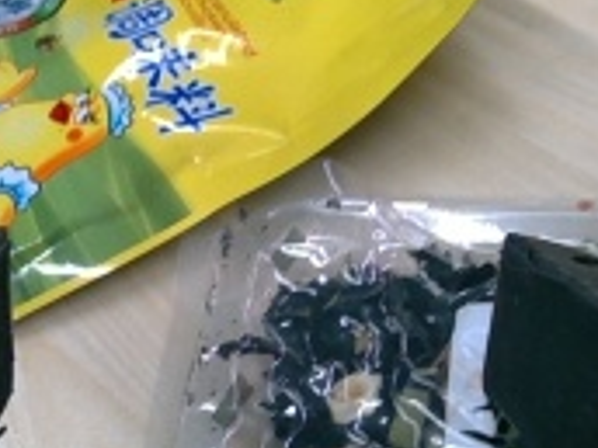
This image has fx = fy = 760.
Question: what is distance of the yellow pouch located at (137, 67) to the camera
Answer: The yellow pouch located at (137, 67) sits 20.4 centimetres from the camera.

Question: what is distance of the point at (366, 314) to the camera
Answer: The point at (366, 314) sits 16.4 centimetres from the camera.

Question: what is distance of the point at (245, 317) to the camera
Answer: The point at (245, 317) sits 17.5 centimetres from the camera.

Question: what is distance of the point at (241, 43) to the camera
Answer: The point at (241, 43) sits 20.9 centimetres from the camera.

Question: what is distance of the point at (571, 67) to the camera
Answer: The point at (571, 67) sits 20.9 centimetres from the camera.

